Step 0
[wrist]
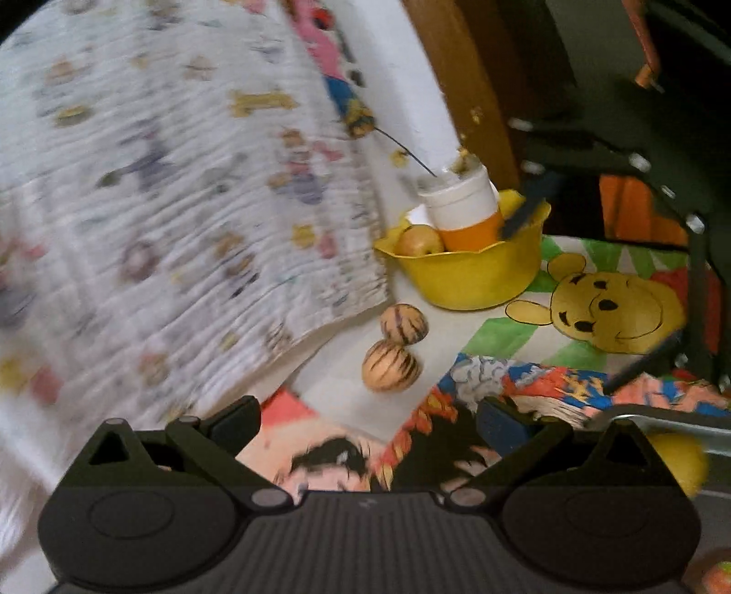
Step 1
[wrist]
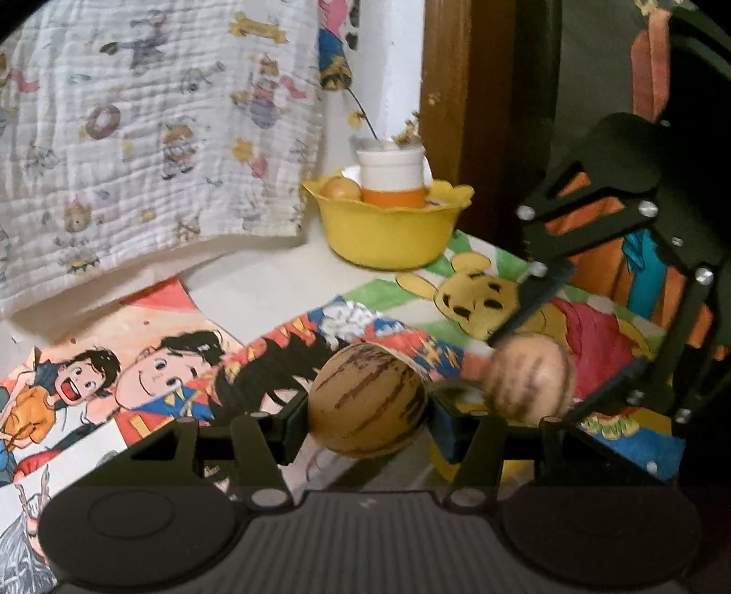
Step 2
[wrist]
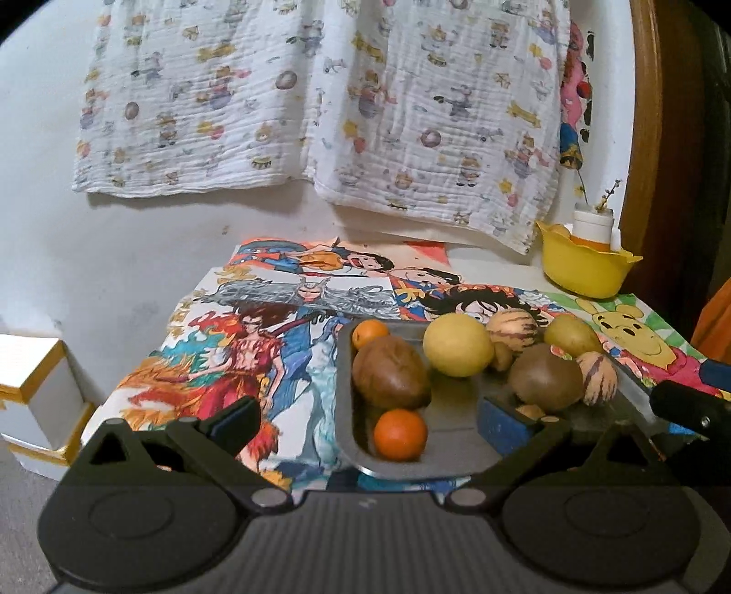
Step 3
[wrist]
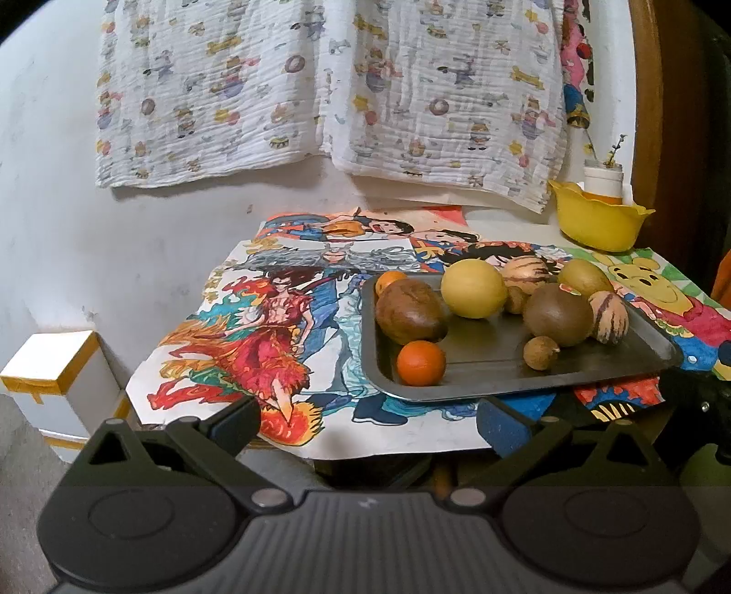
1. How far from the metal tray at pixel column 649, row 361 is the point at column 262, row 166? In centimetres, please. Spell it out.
Sixty-three centimetres.
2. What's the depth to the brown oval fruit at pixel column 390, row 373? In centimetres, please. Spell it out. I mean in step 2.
Twenty-two centimetres.
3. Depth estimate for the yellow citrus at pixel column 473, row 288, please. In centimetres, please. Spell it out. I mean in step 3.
Twenty-nine centimetres.
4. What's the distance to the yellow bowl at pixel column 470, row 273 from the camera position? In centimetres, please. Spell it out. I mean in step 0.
Thirty-four centimetres.
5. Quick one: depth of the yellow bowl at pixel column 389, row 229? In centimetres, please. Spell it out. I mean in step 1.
Thirty-seven centimetres.
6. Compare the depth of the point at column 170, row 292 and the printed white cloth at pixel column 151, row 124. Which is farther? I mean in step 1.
The point at column 170, row 292.
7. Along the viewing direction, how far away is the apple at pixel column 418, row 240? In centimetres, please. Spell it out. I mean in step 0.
Thirty-eight centimetres.
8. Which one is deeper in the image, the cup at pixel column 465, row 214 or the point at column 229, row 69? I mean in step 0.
The cup at pixel column 465, row 214.
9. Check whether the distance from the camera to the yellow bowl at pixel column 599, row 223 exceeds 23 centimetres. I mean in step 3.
Yes.
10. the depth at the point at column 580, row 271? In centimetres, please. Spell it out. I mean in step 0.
Thirty-seven centimetres.
